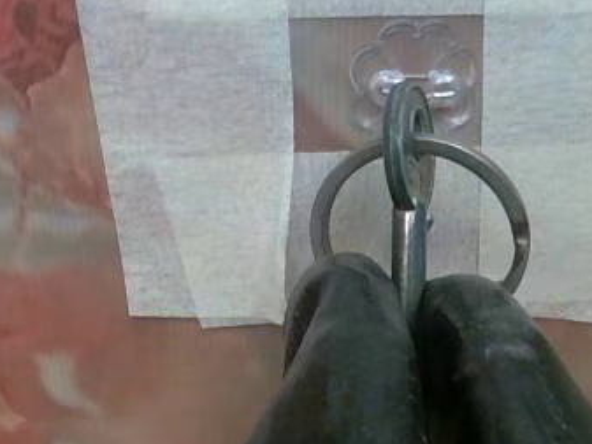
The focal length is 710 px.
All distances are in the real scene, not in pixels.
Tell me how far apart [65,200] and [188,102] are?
0.097 feet

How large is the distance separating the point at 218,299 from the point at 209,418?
30 mm

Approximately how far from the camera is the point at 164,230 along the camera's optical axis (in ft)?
0.45

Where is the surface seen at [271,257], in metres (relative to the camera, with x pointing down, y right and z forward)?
(0.007, -0.005, 0.139)

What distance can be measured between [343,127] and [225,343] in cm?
5.1

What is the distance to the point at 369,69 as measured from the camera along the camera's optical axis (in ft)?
0.41

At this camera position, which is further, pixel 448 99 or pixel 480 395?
pixel 448 99

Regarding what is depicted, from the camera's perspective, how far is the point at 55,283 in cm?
13.9

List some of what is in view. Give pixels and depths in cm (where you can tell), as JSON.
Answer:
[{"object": "key", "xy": [403, 195], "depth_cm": 11.9}, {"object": "clear hook", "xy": [415, 74]}]

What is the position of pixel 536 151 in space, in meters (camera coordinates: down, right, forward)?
(-0.013, 0.046, 0.132)

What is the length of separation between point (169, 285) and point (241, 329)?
17 millimetres

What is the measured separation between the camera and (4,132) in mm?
128

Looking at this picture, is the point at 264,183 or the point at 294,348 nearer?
the point at 294,348

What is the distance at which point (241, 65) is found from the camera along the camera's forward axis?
12.5 cm

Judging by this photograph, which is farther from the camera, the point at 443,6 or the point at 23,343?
the point at 23,343

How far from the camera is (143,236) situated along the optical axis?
13.6cm

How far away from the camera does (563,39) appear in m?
0.12

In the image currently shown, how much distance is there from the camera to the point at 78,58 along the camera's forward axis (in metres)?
0.12
